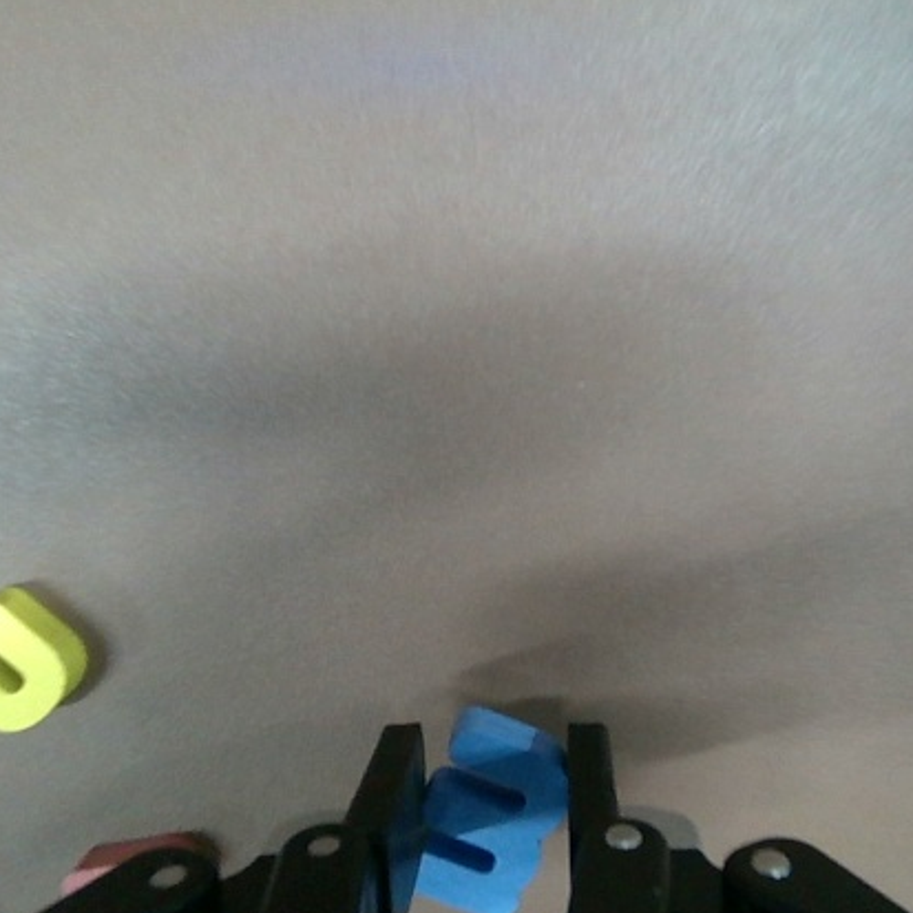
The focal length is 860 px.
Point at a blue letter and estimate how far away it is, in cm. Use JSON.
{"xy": [485, 816], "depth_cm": 15.0}
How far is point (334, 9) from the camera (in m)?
0.142
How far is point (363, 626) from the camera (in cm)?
16.9
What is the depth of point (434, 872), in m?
0.152
